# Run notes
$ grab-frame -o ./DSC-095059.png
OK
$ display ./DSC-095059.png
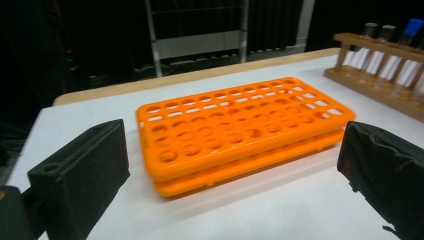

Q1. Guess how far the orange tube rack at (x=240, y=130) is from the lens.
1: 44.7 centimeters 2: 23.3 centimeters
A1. 2

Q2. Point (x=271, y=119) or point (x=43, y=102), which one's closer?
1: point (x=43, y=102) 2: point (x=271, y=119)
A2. 2

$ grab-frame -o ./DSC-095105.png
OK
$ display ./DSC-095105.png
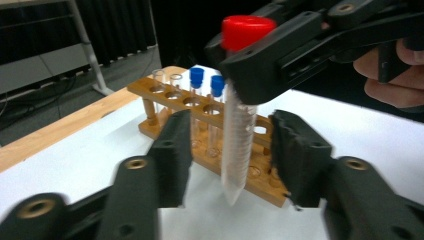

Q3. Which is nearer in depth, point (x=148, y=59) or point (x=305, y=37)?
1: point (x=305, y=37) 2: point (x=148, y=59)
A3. 1

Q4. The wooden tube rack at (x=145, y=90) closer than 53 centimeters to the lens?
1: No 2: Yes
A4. 2

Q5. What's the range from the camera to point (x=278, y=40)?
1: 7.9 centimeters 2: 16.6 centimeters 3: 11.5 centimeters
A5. 1

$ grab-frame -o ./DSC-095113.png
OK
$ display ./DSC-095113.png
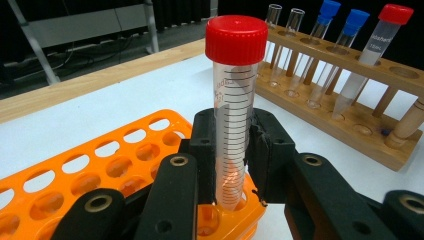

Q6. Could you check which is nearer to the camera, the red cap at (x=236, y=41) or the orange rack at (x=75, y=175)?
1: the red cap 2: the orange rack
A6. 1

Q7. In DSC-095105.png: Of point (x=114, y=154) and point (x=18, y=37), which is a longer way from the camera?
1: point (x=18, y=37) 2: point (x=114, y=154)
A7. 1

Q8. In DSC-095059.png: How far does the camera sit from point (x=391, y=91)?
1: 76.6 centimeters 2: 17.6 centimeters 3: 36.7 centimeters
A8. 3

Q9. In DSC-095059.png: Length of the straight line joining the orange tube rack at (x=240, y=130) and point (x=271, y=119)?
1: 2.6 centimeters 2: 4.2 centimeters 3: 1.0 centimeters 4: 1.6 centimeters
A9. 2

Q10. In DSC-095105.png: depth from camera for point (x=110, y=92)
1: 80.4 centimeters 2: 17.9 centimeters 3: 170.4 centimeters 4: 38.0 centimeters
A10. 3

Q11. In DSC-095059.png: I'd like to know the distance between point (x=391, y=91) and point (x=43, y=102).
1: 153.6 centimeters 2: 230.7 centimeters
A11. 1

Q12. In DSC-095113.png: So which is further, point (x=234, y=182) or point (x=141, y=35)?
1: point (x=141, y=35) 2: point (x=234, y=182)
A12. 1

